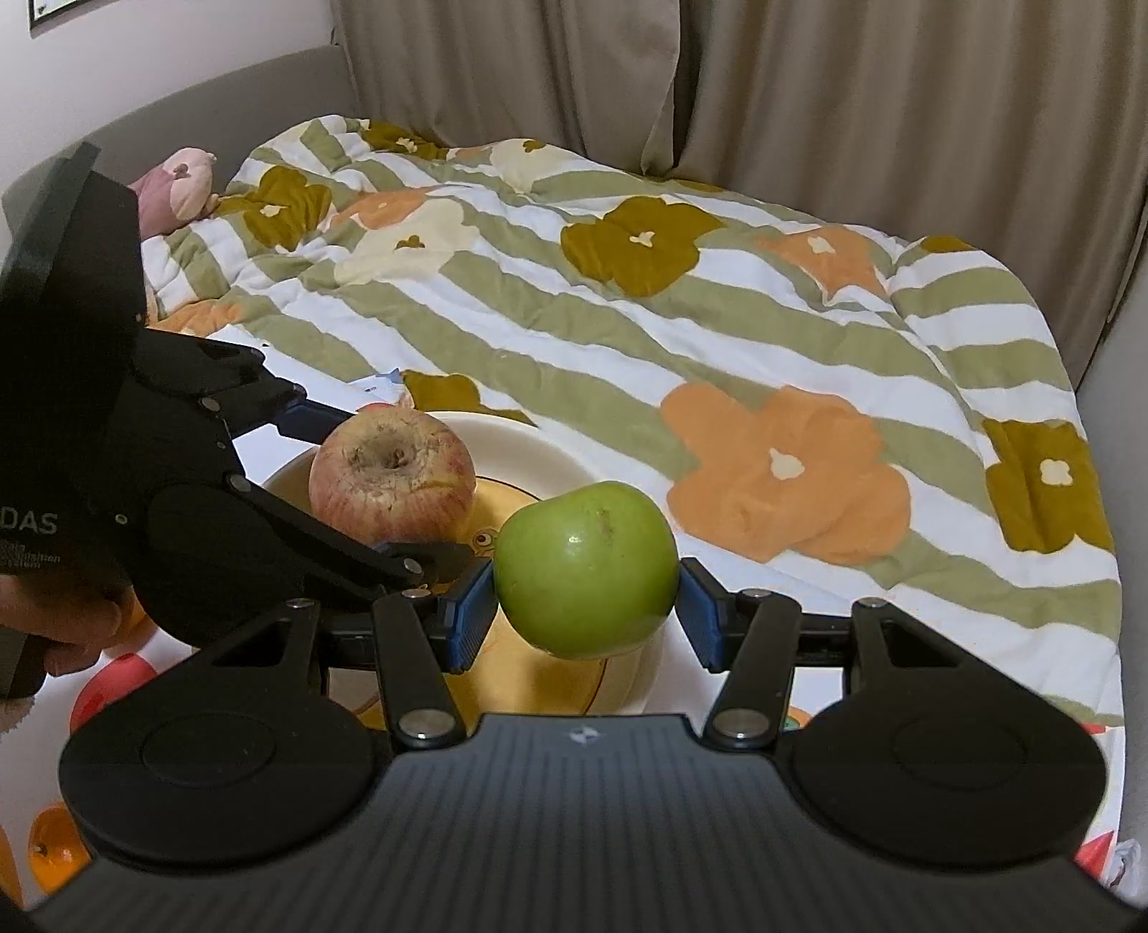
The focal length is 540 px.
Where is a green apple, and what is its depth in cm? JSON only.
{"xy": [583, 562], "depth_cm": 11.9}
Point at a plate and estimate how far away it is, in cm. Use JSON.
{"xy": [520, 464], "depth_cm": 25.7}
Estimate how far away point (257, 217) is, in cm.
88.5
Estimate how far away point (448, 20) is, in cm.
105.8
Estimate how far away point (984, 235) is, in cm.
82.4
